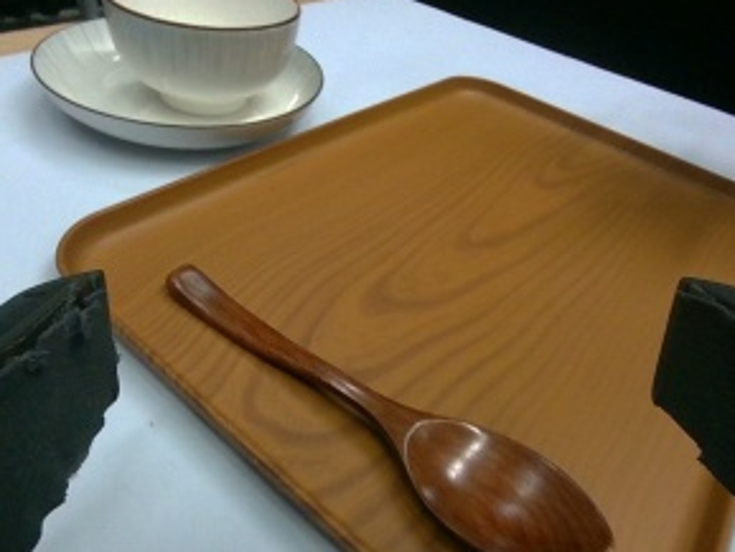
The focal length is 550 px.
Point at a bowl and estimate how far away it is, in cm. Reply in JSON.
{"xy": [222, 13], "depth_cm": 37.2}
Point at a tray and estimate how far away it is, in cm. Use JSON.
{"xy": [459, 237], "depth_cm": 29.7}
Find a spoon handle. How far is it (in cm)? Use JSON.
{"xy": [197, 293], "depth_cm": 23.1}
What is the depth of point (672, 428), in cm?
21.7
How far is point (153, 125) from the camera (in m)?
0.287
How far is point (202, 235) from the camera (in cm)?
26.7
